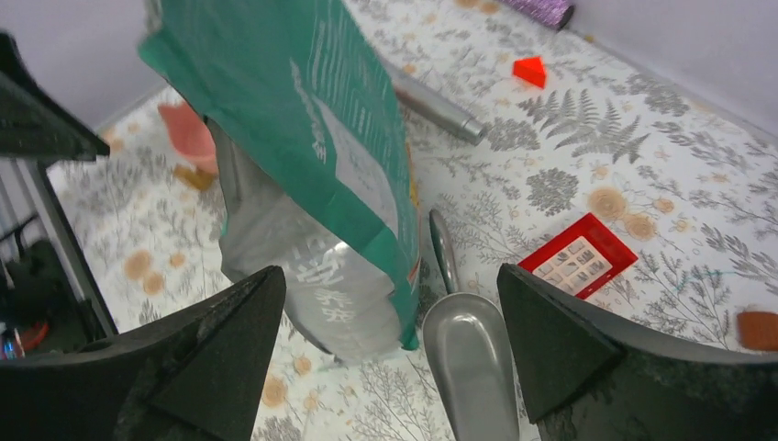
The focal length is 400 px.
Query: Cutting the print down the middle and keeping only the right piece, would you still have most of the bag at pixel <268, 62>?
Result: No.
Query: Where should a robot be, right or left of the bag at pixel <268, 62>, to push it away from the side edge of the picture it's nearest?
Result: Left.
